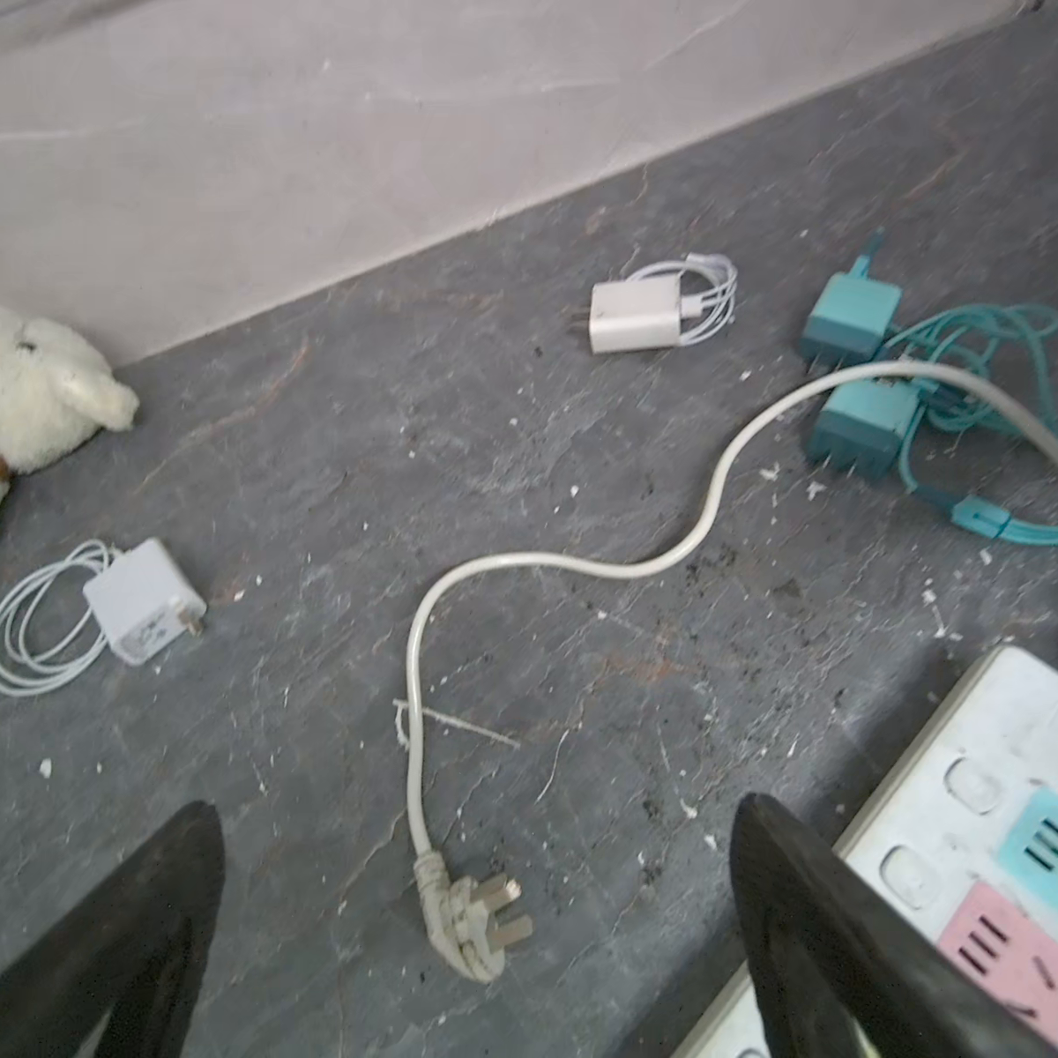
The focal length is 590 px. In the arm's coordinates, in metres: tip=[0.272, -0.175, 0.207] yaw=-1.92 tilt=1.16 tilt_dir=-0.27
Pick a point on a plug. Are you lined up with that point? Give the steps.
Plug: at (469, 935)
Where the gripper would land if it went straight down: (560, 946)
Gap right in the image: about -0.032 m
Gap up in the image: about 0.002 m
Image right, in the arm's axes = (cos(yaw), sin(yaw)) = (cos(-1.92), sin(-1.92)) = (-0.342, -0.940)
Image up, in the arm's axes = (-sin(yaw), cos(yaw)) = (0.940, -0.342)
Move = gap right * image right + gap up * image up = -0.032 * (-0.342, -0.940) + 0.002 * (0.940, -0.342) = (0.013, 0.029) m
Target = tip + move = (0.272, -0.175) + (0.013, 0.029) = (0.285, -0.146) m
Length of the move = sqrt(0.013^2 + 0.029^2) = 0.032 m
Lined up (within 0.02 m)? 0.032 >= 0.02, so no
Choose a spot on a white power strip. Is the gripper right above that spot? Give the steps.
White power strip: at (1045, 835)
Where the gripper would land if it went straight down: (560, 946)
Gap right in the image: about 0.174 m
Gap up in the image: about 0.023 m
Image right, in the arm's axes = (cos(yaw), sin(yaw)) = (cos(-1.92), sin(-1.92)) = (-0.342, -0.940)
Image up, in the arm's axes = (-sin(yaw), cos(yaw)) = (0.940, -0.342)
Move = gap right * image right + gap up * image up = 0.174 * (-0.342, -0.940) + 0.023 * (0.940, -0.342) = (-0.038, -0.171) m
Target = tip + move = (0.272, -0.175) + (-0.038, -0.171) = (0.234, -0.346) m
Length of the move = sqrt((-0.038)^2 + (-0.171)^2) = 0.175 m
Lined up (within 0.02 m)? 0.175 >= 0.02, so no
